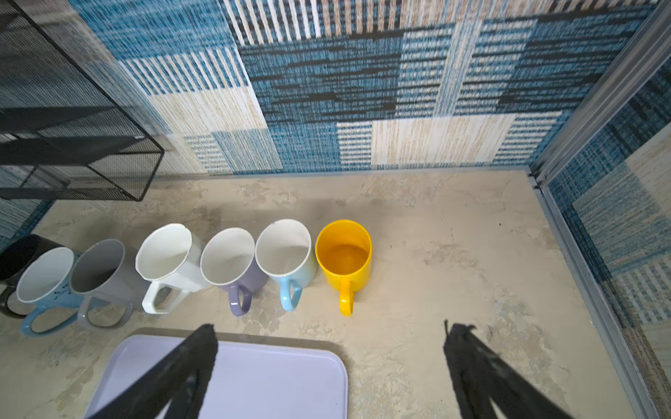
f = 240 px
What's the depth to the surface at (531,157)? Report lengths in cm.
~48.9 centimetres.
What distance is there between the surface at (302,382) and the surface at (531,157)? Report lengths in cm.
~58.3 centimetres.
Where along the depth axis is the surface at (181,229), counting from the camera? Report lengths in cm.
~37.1 centimetres.
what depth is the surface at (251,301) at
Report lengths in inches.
~16.0 inches.
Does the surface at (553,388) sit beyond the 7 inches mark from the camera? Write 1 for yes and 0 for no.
1
